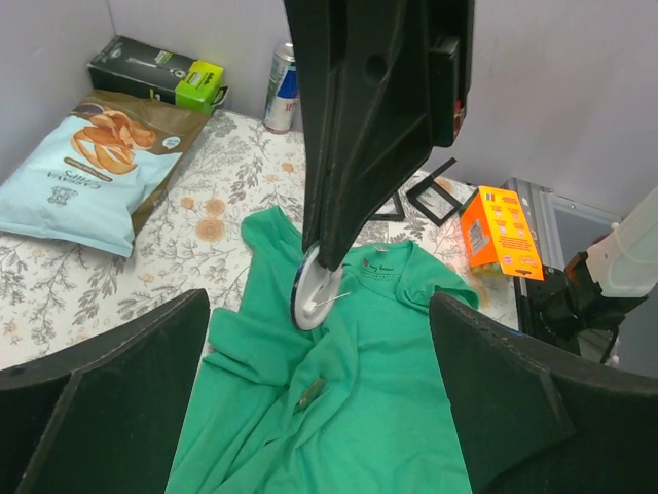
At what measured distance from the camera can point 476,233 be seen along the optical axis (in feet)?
2.043

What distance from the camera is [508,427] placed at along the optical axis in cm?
8.7

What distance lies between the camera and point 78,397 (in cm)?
7.1

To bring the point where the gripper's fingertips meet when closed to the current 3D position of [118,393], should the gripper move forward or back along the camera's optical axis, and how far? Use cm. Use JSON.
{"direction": "back", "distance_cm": 6.4}

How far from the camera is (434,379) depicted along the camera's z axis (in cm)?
50.0

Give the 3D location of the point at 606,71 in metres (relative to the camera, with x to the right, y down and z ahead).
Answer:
(0.418, -0.262, 0.584)

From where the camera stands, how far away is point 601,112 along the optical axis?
2.085 feet

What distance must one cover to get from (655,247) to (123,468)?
0.508m

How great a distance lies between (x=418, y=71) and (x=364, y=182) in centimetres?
4.9

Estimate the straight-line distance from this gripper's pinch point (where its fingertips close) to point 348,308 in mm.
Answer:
394

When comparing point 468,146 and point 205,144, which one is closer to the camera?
point 205,144

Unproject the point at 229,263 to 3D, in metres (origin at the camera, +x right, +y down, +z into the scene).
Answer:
(-0.122, 0.018, 0.542)

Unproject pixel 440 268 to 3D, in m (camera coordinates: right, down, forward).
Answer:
(0.179, 0.026, 0.605)

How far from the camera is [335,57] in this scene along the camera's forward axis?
15.0 centimetres

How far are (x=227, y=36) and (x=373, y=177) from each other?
1.905 feet

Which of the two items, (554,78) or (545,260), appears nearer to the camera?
(554,78)

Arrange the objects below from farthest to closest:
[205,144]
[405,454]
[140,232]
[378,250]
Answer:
[205,144] → [378,250] → [140,232] → [405,454]

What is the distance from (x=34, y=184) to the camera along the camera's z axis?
19.10 inches

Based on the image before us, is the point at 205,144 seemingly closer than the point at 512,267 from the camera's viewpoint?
No

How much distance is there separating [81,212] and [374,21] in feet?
1.514

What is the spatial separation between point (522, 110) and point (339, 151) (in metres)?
0.625

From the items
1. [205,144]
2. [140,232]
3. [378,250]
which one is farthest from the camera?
[205,144]

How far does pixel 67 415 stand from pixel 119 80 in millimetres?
679

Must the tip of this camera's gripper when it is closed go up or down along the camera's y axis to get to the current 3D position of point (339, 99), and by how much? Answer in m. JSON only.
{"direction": "up", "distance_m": 0.075}

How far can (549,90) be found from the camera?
0.620 meters

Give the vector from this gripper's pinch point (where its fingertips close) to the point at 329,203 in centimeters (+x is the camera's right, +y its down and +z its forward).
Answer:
(0.5, -3.7, 1.3)

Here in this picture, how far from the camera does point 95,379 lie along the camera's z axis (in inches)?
3.00
